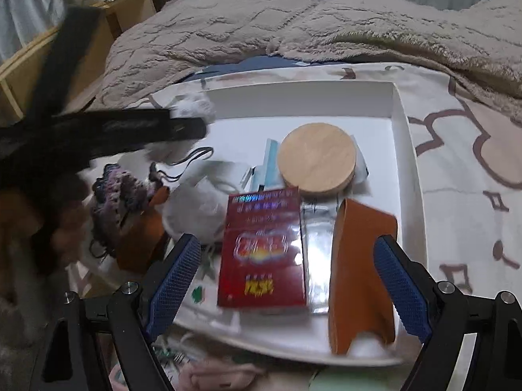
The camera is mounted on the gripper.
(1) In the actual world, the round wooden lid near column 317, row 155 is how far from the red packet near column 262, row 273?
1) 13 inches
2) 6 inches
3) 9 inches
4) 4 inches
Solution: 4)
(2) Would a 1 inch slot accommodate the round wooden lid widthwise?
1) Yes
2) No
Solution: 2)
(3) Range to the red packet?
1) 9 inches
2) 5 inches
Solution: 2)
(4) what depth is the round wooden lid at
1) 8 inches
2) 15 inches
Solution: 1)
